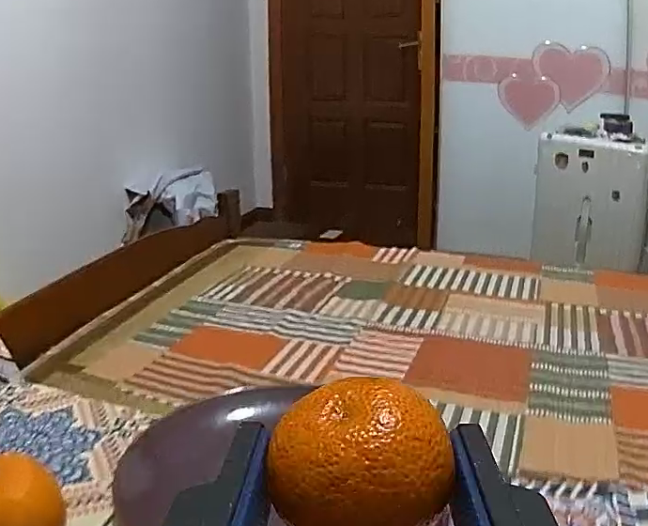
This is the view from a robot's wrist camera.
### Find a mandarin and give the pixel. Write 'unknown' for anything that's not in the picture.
(362, 465)

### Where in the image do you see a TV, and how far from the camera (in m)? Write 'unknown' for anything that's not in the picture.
unknown

